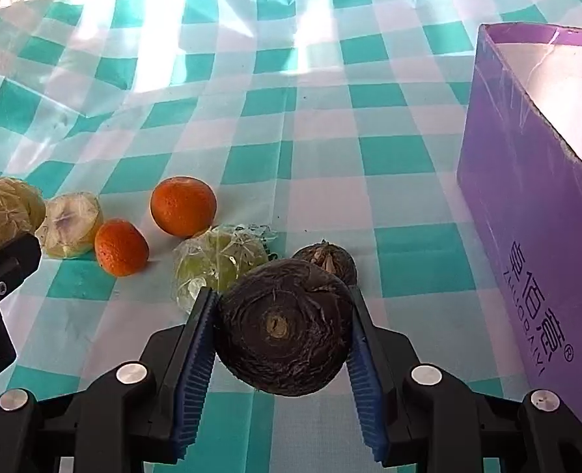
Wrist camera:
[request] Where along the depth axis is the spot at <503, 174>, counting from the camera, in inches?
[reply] 7.2
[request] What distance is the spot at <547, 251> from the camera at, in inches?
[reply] 5.4
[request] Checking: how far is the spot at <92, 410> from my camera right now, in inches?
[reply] 2.6
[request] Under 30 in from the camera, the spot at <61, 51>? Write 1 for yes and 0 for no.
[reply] 1
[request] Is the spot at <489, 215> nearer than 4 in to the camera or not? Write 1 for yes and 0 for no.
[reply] 0
